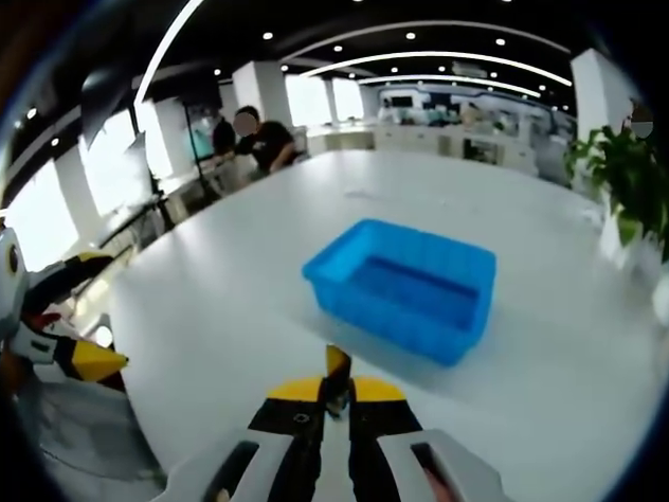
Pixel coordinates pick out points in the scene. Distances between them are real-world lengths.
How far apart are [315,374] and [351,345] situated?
44 millimetres

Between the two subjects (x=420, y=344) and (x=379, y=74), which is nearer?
(x=420, y=344)

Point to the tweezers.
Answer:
(336, 361)

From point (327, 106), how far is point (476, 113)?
3.370 meters

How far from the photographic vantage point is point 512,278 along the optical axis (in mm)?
230

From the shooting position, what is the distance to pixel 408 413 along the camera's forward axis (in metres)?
0.063

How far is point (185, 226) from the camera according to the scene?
582mm

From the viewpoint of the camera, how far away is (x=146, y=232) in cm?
139.2

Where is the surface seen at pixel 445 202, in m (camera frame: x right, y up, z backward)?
(0.237, 0.107, -0.435)

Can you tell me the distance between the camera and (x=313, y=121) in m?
4.373

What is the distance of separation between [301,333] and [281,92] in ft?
13.082

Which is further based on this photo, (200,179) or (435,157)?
(200,179)

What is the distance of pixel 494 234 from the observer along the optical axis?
316 millimetres

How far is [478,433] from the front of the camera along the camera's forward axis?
0.334 feet

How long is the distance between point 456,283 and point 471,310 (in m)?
0.041

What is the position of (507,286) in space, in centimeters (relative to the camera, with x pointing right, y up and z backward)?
(22.0, -4.1, -22.1)

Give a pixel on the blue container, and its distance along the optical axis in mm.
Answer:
(402, 287), 249 mm

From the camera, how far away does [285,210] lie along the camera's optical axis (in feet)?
1.664

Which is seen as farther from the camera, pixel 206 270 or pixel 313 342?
pixel 206 270
